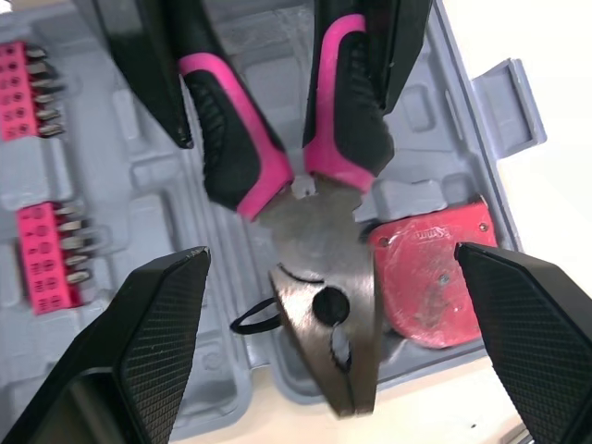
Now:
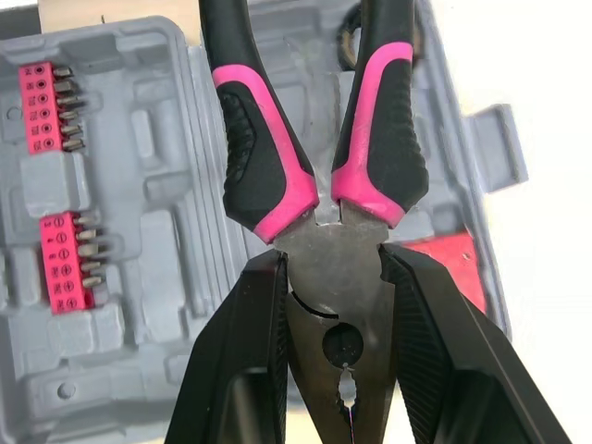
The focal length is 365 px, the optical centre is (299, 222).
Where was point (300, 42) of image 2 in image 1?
[290, 11]
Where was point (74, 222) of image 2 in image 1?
[55, 213]
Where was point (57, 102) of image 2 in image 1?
[31, 85]
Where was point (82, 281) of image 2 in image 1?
[67, 277]
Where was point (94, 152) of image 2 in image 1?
[75, 138]
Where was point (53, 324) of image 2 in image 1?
[35, 325]
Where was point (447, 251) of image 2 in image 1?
[461, 222]
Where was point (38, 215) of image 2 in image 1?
[14, 207]
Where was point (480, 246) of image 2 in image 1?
[497, 215]
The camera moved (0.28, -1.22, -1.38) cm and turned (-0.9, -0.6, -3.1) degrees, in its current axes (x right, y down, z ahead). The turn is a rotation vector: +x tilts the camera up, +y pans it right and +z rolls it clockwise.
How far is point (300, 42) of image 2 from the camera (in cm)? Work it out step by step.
In image 1: (290, 11)
Lens distortion: small
Corrected for the turn = (290, 11) rotated by (0.9, 0.6, 3.1) degrees = (305, 3)
Parallax in y = 3 - 42 = -39 px
Pixels from centre = 3 - 222 = -219 px
Depth = (focal length * move down - pixels from centre * move ahead) / parallax = (365 * (-1.22) - (-219) * (-1.38)) / (-39) = (-445.3 - 302.22) / (-39) = -747.52 / (-39) = 19.2 cm
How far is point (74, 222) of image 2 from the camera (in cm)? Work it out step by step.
In image 1: (55, 213)
Lens distortion: small
Corrected for the turn = (55, 213) rotated by (0.9, 0.6, 3.1) degrees = (61, 194)
Parallax in y = 194 - 222 = -28 px
Pixels from centre = 194 - 222 = -28 px
Depth = (focal length * move down - pixels from centre * move ahead) / parallax = (365 * (-1.22) - (-28) * (-1.38)) / (-28) = (-445.3 - 38.64) / (-28) = -483.94 / (-28) = 17.3 cm
